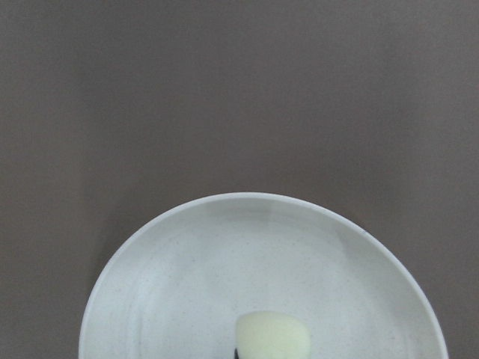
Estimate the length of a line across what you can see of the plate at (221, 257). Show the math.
True span ≈ 16.5 cm
Opposite edges: (100, 275), (410, 275)
Apparent span = 410 − 100 = 310 px
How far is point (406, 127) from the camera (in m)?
0.194
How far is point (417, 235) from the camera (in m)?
0.196
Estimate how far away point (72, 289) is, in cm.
22.6
